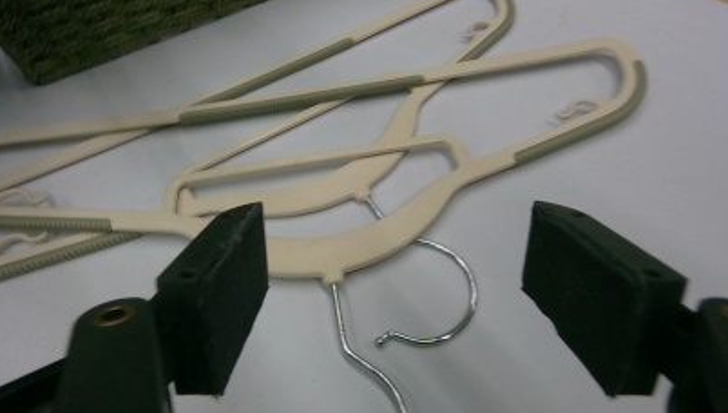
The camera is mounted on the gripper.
The point at (256, 185) — depth? -> The camera is 8.2 inches from the point at (256, 185).
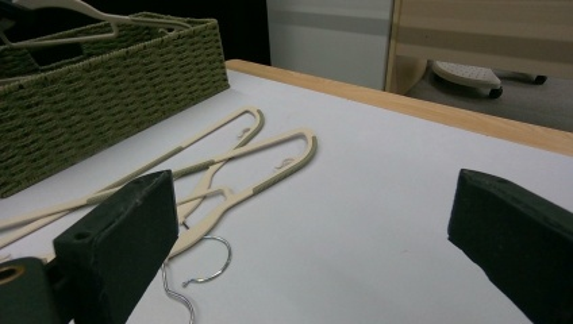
The point at (557, 203) — depth? -> The camera is 10.7 inches from the point at (557, 203).
